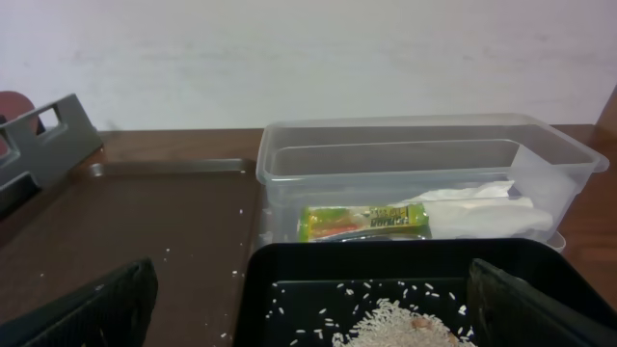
1. Along the approach direction, how far is the black tray near [307, 268] past the fingertips, in inches? Answer in a sentence.
Only counting the approach direction, the black tray near [307, 268] is forward of the fingertip plane by 6.1 inches.
2. Is the pointing axis of your fingers within 2 inches of the black tray near [307, 268]? Answer yes or no.
no
